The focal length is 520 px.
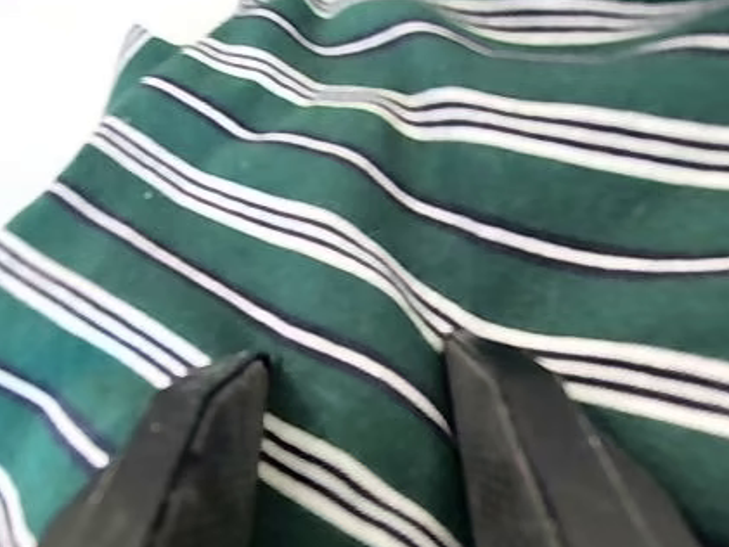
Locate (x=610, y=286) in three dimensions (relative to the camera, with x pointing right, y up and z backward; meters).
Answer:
(0.041, -0.003, -0.094)

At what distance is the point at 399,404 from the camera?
88 millimetres

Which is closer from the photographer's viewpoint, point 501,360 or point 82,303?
point 501,360

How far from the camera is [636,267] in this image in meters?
0.094

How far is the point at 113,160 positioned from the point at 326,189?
0.067 m

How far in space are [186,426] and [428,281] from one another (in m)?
0.056

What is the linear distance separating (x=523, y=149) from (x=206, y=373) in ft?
0.254

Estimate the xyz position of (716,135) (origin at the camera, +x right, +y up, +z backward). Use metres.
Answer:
(0.062, 0.024, -0.102)

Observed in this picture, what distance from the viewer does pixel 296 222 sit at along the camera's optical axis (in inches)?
4.55

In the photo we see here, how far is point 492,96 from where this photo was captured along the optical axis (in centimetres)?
12.7

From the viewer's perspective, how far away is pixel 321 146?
0.128 metres

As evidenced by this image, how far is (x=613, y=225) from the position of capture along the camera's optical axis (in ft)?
0.328

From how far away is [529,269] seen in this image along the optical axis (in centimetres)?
10.1

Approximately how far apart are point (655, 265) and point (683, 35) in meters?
0.056

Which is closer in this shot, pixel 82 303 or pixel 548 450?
pixel 548 450

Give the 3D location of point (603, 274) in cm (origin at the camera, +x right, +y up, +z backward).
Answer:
(4.1, -0.1, -9.6)

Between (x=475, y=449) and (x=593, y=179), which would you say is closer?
(x=475, y=449)

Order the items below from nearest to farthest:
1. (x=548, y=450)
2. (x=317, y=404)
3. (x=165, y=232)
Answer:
(x=548, y=450)
(x=317, y=404)
(x=165, y=232)

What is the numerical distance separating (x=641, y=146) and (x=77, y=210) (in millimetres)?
129

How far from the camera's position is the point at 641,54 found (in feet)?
0.389

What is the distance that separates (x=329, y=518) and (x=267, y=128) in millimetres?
100

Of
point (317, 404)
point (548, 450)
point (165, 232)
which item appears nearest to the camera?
point (548, 450)

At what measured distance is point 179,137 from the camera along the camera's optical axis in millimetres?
145
